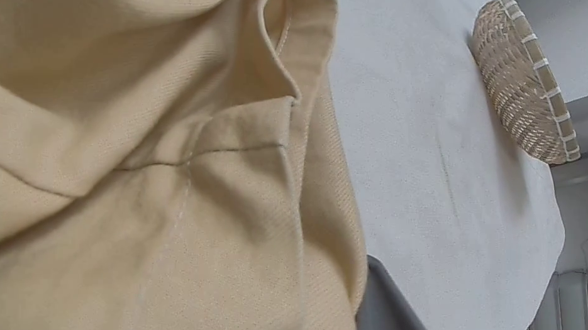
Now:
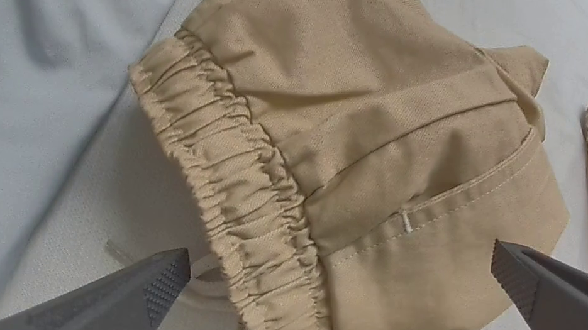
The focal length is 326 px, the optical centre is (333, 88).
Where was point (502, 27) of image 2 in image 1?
out of view
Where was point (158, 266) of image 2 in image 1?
on the gripper
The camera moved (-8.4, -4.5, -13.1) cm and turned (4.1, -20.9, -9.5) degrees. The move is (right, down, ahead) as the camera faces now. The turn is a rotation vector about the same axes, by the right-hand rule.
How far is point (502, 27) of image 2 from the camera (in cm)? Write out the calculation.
Match in image 1: out of view, so can't triangulate
Estimated depth ≈ 38.8 cm
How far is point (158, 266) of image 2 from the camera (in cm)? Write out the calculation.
Match in image 1: it moves with the camera, so can't triangulate
Estimated depth ≈ 7.3 cm
